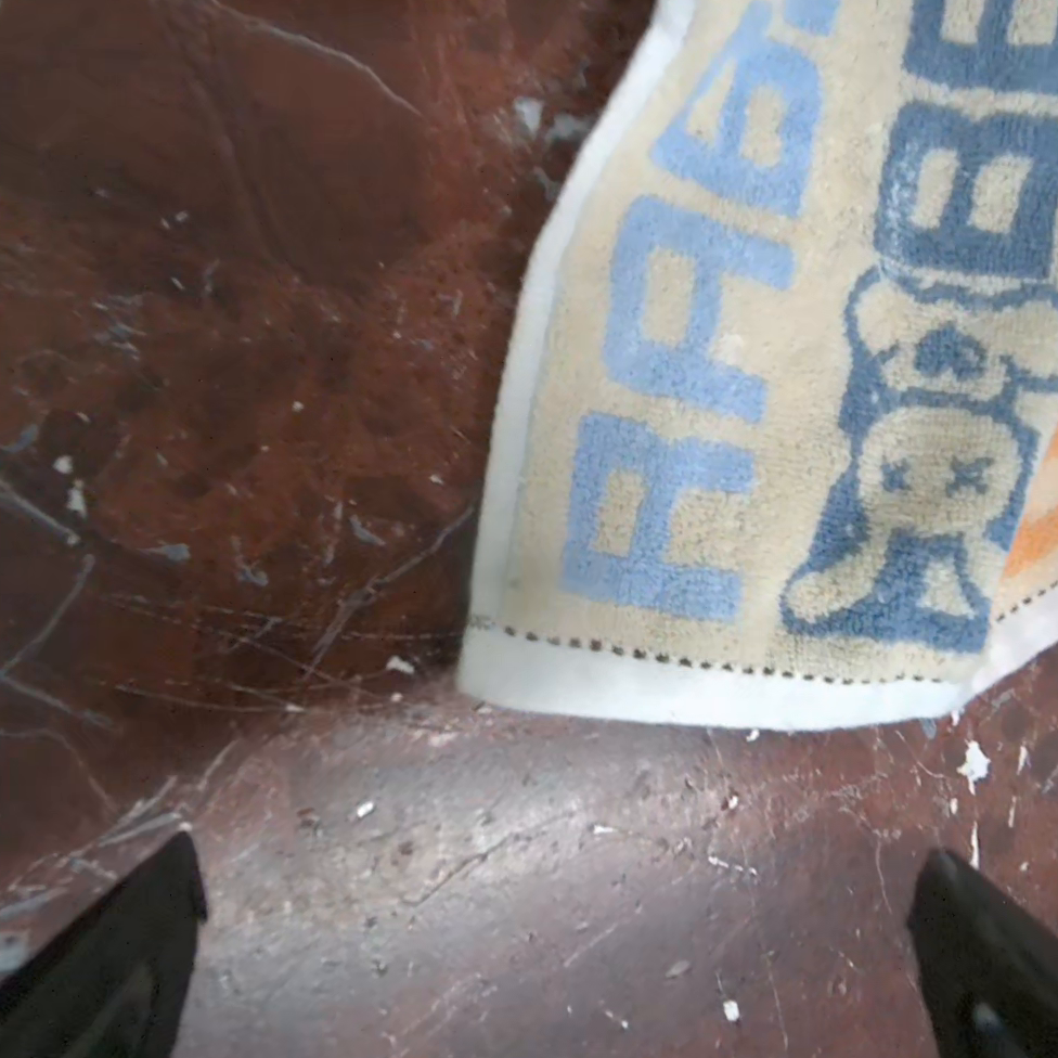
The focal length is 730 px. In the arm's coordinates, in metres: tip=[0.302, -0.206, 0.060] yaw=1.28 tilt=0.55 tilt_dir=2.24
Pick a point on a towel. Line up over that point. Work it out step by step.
Towel: at (820, 252)
Going straight down, the gripper lands at: (456, 750)
Gap right in the image ≈ 0.075 m
Gap up in the image ≈ 0.094 m
Image right, in the arm's axes = (cos(yaw), sin(yaw)) = (cos(1.28), sin(1.28)) = (0.287, 0.958)
Image up, in the arm's axes = (-sin(yaw), cos(yaw)) = (-0.958, 0.287)
Move = gap right × image right + gap up × image up = 0.075 × (0.287, 0.958) + 0.094 × (-0.958, 0.287) = (-0.069, 0.099) m
New position = tip + move = (0.302, -0.206) + (-0.069, 0.099) = (0.233, -0.107) m
Length of the move = √((-0.069)² + 0.099²) = 0.121 m
Lined up already (within 0.02 m)? 0.121 ≥ 0.02, so no
